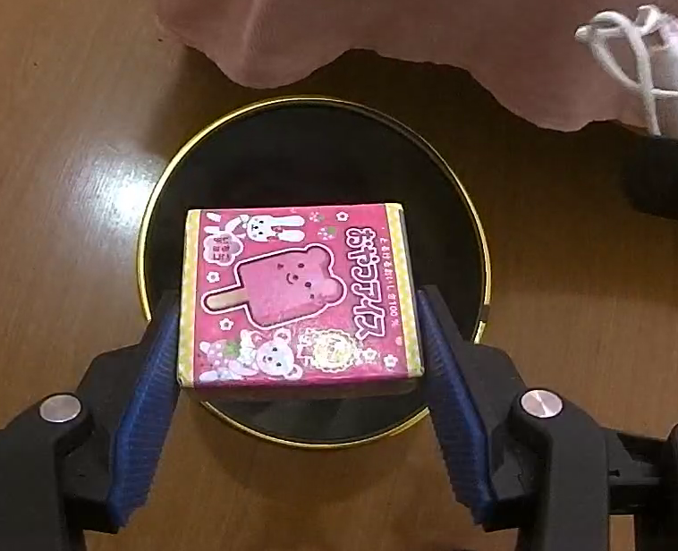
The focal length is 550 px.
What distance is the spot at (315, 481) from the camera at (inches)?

Depth: 22.8 in.

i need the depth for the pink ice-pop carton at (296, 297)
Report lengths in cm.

Somewhere near 11.4 cm.

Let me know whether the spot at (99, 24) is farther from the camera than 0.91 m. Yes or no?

No.

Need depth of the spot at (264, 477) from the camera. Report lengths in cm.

Approximately 56.7 cm.

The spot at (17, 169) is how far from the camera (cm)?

Approximately 53.1 cm.

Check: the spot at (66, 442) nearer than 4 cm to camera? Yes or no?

No.

